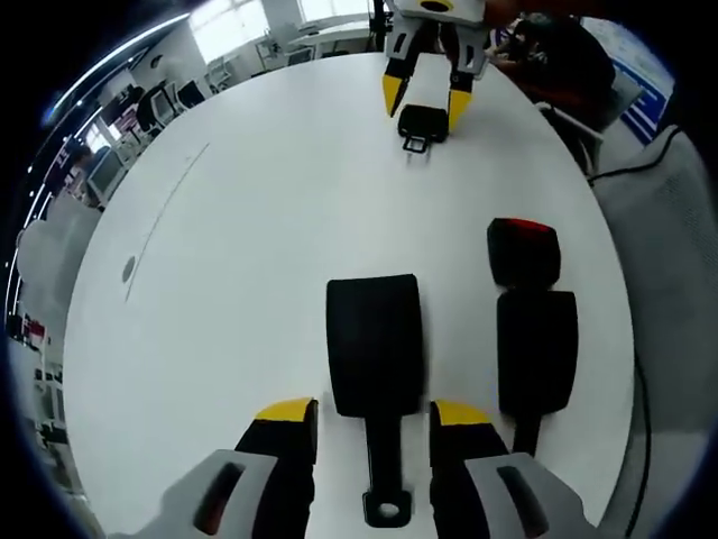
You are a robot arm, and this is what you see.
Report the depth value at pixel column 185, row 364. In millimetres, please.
Approximately 150 mm.
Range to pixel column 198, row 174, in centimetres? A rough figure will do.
Roughly 25 cm from the viewpoint.
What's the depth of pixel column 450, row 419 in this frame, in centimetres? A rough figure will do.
About 8 cm.
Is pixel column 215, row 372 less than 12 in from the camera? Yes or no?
Yes
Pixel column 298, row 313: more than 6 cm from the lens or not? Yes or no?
Yes
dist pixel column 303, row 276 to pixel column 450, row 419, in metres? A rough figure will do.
roughly 0.13 m
